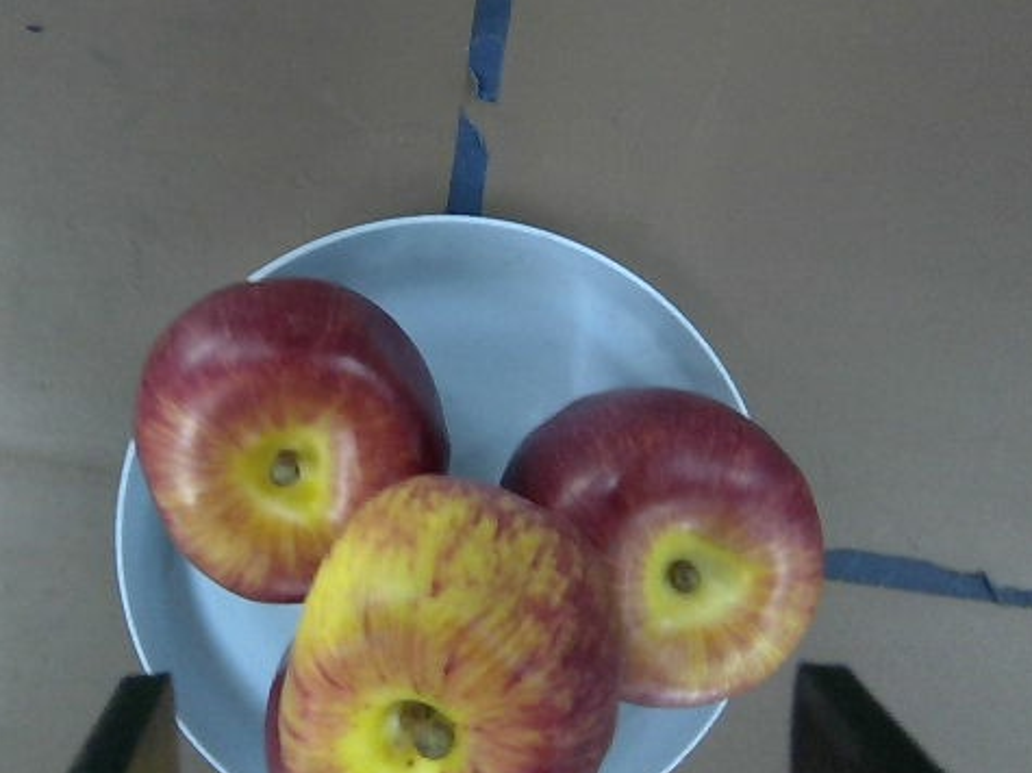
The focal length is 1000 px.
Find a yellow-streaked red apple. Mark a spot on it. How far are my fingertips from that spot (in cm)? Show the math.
Where the fingertips would meet: pixel (481, 698), depth ≈ 16.0 cm
Yellow-streaked red apple: pixel (439, 717), depth ≈ 17.4 cm
Forward = object depth - fingertip depth = 17.4 - 16.0 = 1.4 cm
Right of the fingertips ≈ -0.6 cm
Down from the fingertips ≈ 0.9 cm
Total distance = sqrt(forward^2 + right^2 + down^2) = sqrt(1.4^2 + (-0.6)^2 + 0.9^2) = 1.8 cm
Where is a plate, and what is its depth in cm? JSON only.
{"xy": [526, 322], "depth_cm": 28.2}
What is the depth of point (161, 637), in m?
0.285
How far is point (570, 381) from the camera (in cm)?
28.6
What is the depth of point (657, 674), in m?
0.229
